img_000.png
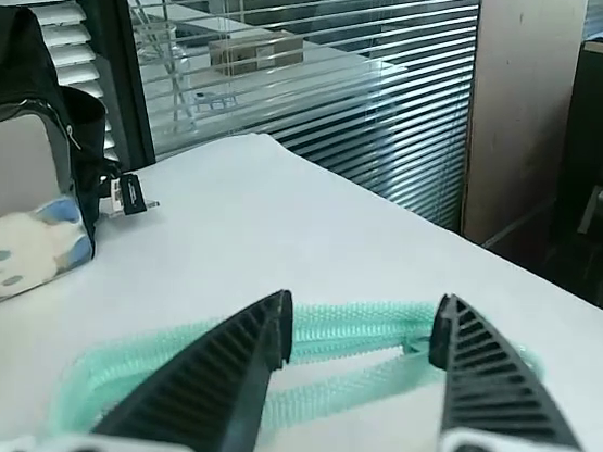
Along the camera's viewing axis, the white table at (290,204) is 576 mm out.
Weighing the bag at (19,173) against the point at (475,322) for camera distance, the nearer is the point at (475,322).
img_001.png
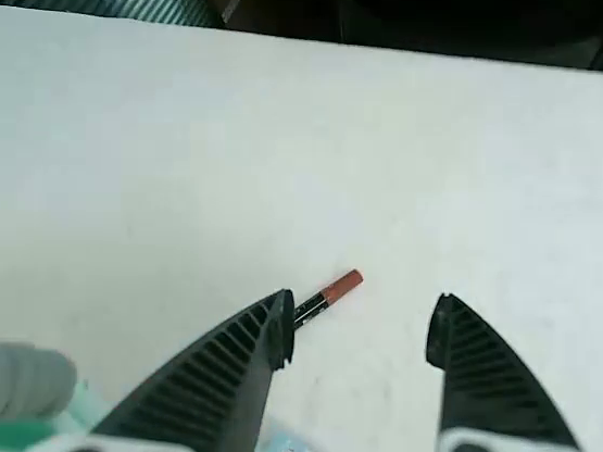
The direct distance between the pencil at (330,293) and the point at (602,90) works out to 238 mm.
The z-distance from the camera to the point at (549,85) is 339 mm.
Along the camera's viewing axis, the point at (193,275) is 308 mm out.
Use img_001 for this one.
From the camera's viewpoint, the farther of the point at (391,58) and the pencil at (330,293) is the point at (391,58).
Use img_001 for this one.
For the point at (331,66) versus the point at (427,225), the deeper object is the point at (331,66).
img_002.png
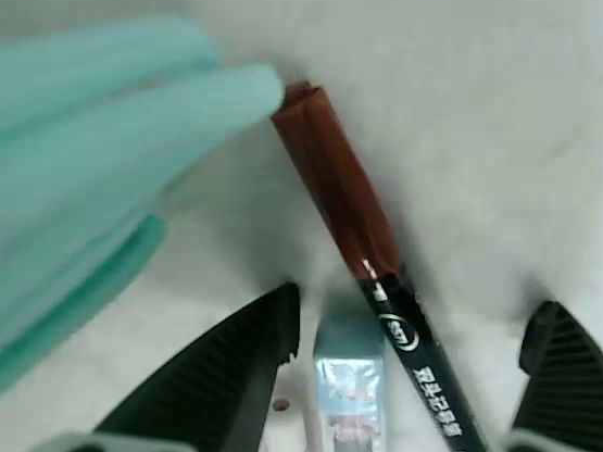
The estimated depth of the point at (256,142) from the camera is 113 mm.
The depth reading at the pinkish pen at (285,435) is 146 mm.
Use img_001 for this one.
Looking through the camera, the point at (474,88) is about 348 mm away.
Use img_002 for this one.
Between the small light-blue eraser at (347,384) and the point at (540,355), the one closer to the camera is the point at (540,355).
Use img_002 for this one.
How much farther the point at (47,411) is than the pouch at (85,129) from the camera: 49 mm.
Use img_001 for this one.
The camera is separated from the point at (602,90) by 331 mm.
